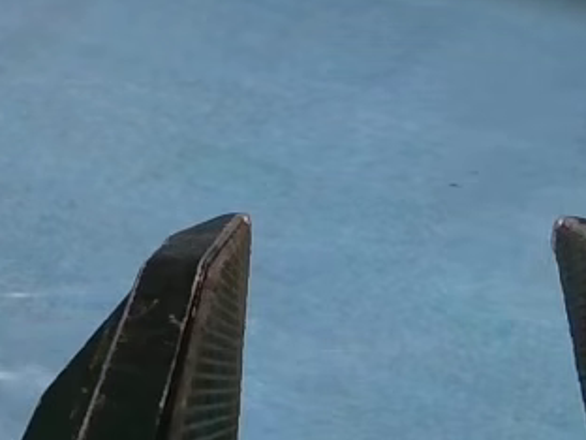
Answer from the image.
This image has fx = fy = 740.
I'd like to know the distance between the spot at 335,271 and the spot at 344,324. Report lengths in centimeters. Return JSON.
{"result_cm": 1.8}
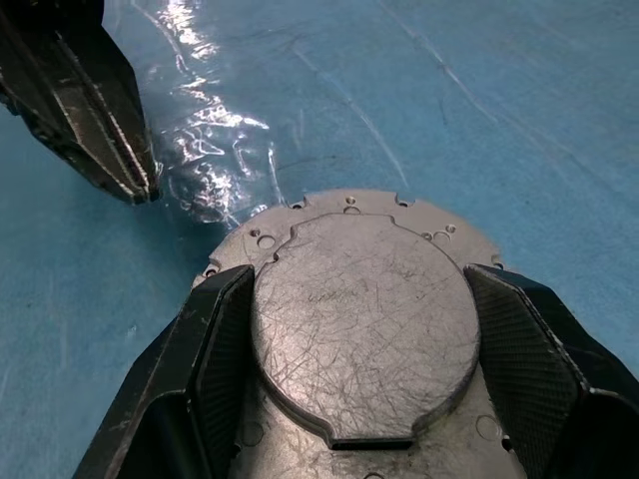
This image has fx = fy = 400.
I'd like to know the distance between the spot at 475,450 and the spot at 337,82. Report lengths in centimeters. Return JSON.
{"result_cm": 19.5}
